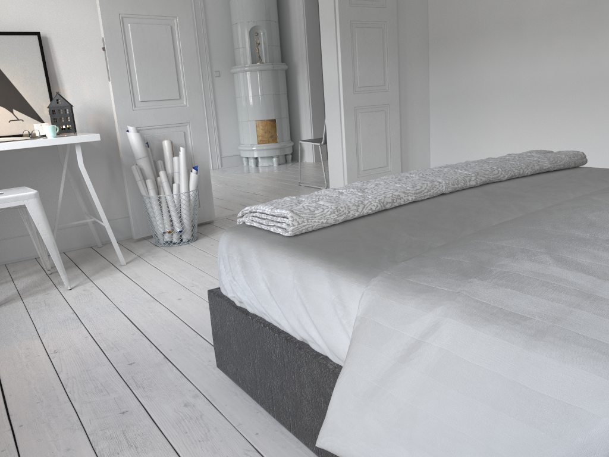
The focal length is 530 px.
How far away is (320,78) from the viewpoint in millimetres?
7128

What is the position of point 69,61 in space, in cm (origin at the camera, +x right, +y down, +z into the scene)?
(-150, -106, 338)

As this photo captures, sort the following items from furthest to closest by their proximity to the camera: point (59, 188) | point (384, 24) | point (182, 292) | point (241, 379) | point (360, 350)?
point (384, 24) > point (59, 188) > point (182, 292) > point (241, 379) > point (360, 350)

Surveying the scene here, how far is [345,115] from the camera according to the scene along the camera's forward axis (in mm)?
4605

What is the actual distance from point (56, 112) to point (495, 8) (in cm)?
356

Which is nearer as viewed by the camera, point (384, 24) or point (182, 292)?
point (182, 292)

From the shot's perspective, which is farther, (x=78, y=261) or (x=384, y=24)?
(x=384, y=24)

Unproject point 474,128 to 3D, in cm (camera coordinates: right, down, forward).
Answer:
(157, -91, 487)

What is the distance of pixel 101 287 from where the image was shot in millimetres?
2765

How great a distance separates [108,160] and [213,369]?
226 centimetres

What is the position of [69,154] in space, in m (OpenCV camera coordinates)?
(-1.54, -0.47, 3.46)

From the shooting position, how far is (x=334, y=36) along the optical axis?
451 cm

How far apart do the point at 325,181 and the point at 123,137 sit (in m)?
2.14

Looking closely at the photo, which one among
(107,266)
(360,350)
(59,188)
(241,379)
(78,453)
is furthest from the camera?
(59,188)

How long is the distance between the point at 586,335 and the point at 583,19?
393 centimetres

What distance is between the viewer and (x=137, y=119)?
3539mm

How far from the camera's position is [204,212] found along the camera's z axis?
3.99m

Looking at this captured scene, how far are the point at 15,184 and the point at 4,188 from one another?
0.06 metres

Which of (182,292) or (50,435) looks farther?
(182,292)

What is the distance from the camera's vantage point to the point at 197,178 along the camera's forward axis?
3.56 metres

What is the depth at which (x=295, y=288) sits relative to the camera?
1247mm

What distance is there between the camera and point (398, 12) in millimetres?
4842

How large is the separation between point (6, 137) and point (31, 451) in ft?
6.89
